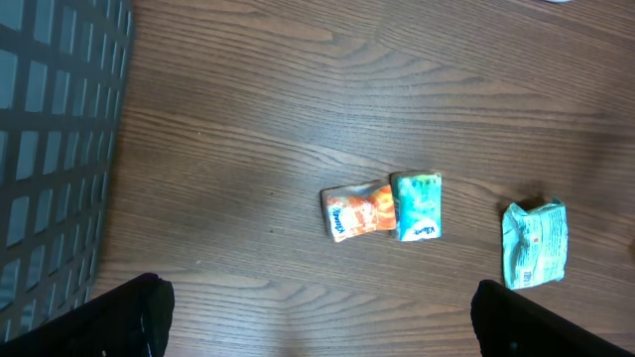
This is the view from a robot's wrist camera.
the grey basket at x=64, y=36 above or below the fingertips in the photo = above
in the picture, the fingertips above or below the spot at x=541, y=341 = above
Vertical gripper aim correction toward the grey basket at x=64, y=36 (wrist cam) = up
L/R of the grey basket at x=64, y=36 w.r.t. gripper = left
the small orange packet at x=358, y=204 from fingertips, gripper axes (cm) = 4.2 right, 10.2 down and 22.4 forward
